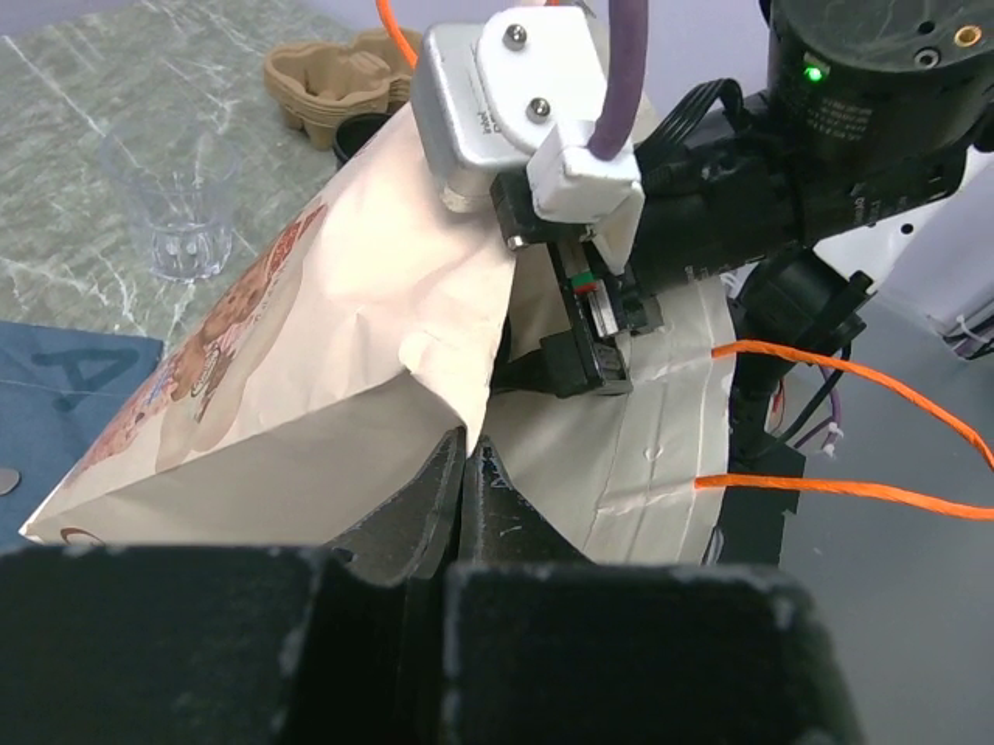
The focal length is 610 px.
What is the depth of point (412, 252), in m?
0.163
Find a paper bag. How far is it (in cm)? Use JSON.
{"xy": [330, 371], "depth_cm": 15.2}
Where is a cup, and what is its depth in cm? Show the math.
Pixel: (171, 166)
Edge pixels: (127, 215), (238, 170)
Size in pixels = √((238 − 127)² + (215 − 170)²) = 120 px
Physical size ≈ 10.6 cm
Distance = focal length × physical size / size in pixels = 610 × 10.6 / 120 = 53.9 cm
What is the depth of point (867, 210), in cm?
19.8
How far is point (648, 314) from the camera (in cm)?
21.9
